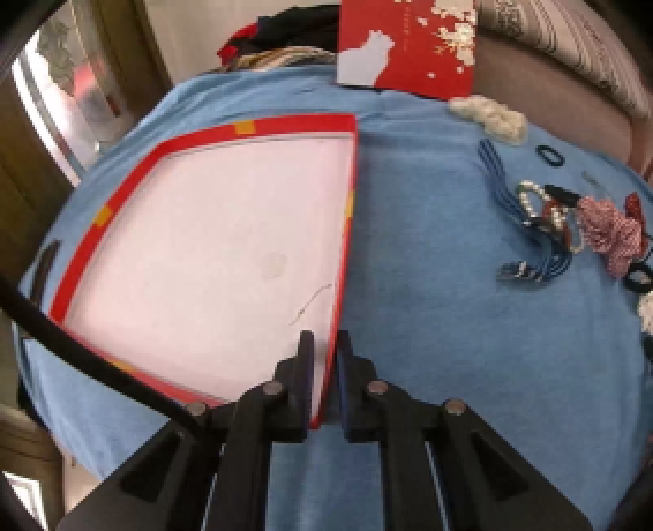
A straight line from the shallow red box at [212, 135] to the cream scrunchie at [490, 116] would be 36 cm long.
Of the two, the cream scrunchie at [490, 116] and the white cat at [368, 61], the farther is the white cat.
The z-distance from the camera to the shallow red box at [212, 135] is 25 cm.
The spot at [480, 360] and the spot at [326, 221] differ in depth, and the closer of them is the spot at [480, 360].
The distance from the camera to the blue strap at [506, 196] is 17 cm.
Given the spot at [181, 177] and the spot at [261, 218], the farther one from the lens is the spot at [181, 177].
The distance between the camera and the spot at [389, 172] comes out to 21 cm.
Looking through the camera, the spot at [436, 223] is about 17 cm away.
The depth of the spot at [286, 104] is 32 cm.
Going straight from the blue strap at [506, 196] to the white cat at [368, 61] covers 33 cm.
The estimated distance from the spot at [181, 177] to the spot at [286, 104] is 20 cm.
